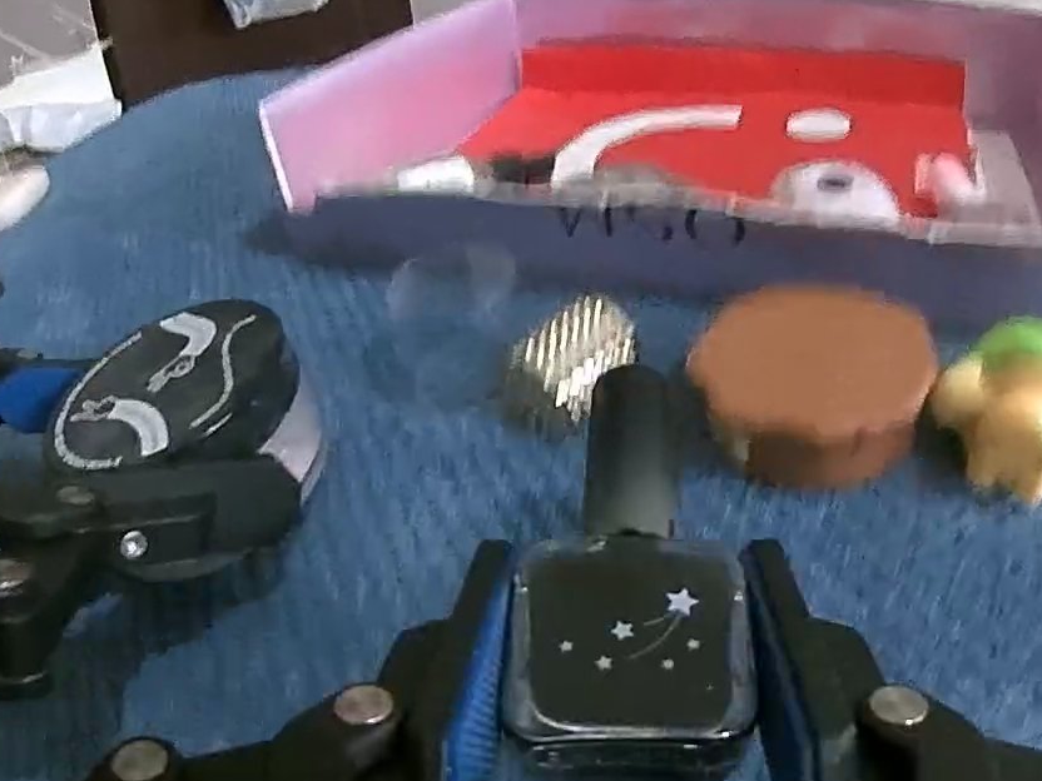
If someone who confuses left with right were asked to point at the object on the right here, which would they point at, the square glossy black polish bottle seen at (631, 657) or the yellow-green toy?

the square glossy black polish bottle

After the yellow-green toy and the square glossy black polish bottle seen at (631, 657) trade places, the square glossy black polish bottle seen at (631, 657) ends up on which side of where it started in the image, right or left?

right

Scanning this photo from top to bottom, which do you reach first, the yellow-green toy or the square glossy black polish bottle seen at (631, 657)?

the yellow-green toy

